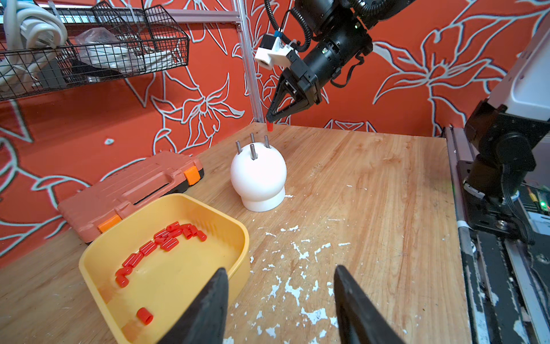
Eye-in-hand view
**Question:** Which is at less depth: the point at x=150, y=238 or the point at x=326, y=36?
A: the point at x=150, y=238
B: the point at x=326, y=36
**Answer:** B: the point at x=326, y=36

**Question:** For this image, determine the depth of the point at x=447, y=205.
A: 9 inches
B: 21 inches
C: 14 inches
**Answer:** C: 14 inches

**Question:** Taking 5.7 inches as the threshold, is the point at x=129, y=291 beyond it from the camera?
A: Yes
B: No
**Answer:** A: Yes

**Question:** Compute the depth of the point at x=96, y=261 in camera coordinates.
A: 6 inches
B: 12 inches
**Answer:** B: 12 inches

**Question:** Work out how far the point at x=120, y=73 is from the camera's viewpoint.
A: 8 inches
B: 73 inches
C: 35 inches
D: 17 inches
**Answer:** D: 17 inches

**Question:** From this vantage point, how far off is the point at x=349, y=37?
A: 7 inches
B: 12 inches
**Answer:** B: 12 inches

